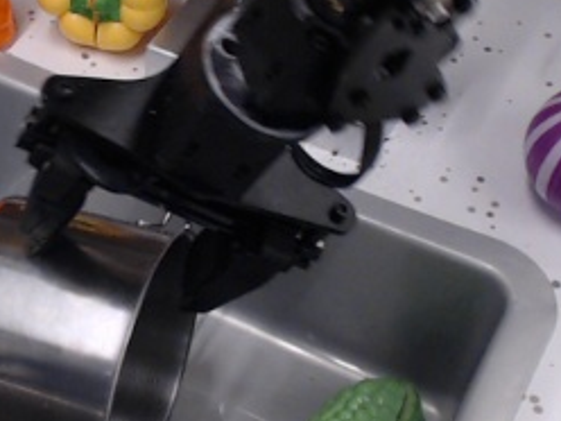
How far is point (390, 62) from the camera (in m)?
0.35
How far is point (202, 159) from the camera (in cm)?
39.0
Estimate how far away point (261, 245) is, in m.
0.42
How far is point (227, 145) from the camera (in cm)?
38.3
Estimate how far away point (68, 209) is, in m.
0.42
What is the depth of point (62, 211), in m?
0.42
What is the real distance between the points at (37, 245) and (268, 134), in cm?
10.9
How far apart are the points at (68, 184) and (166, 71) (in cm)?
4.6
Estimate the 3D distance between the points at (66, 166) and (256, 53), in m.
0.07
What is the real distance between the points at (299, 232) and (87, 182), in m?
0.07
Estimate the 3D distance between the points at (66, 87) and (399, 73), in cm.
10.2
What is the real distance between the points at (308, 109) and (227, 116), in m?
0.02
